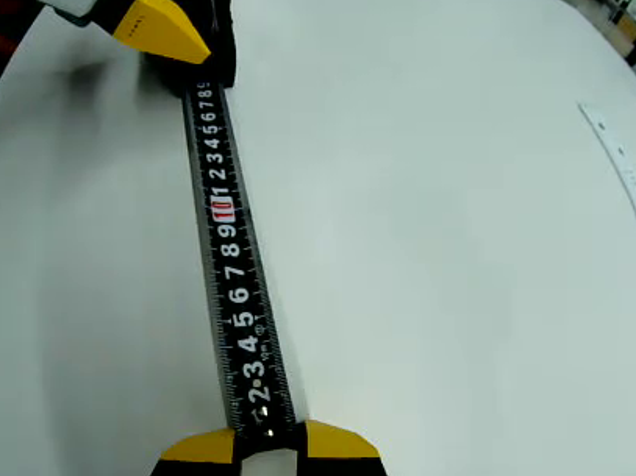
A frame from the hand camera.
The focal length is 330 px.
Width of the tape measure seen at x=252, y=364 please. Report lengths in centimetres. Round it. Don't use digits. two centimetres
